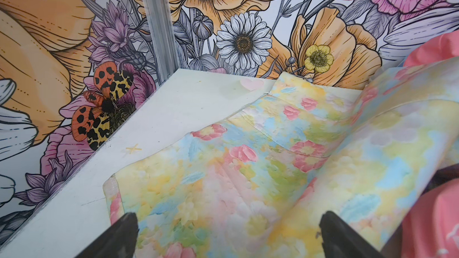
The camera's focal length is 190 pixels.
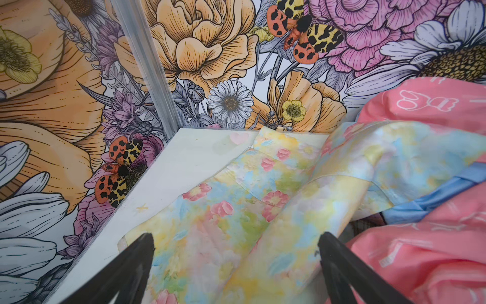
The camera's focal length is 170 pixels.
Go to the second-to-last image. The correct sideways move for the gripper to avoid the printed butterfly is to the right.
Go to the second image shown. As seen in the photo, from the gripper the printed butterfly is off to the right.
